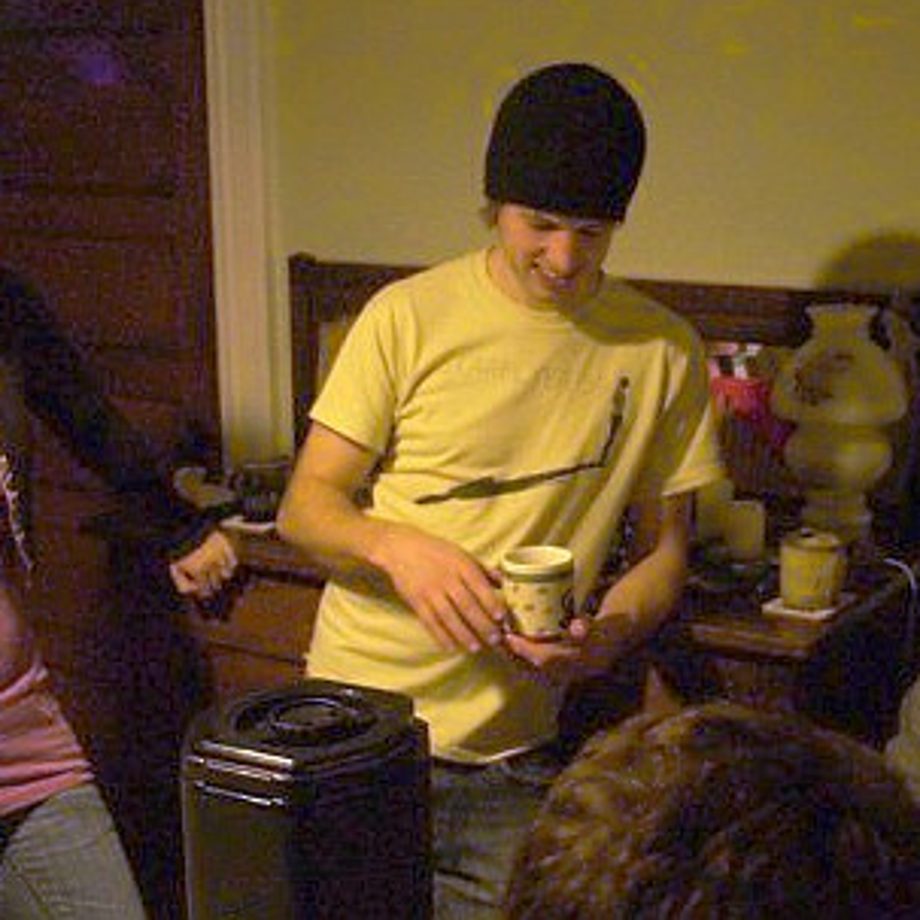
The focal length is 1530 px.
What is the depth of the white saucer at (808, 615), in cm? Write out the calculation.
Opposite edges: (760, 606), (854, 602)
Real span ≈ 13.6 cm
Span in the image = √((854 − 760)² + (606 − 602)²) = 94 px
Depth = focal length × real span ÷ span in the image = 1530 × 13.6 ÷ 94 = 221.4 cm
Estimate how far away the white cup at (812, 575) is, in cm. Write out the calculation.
Opposite edges: (811, 529), (811, 613)
Real span ≈ 12.1 cm
Span in the image = 613 − 529 = 84 px
Depth = focal length × real span ÷ span in the image = 1530 × 12.1 ÷ 84 = 220.4 cm
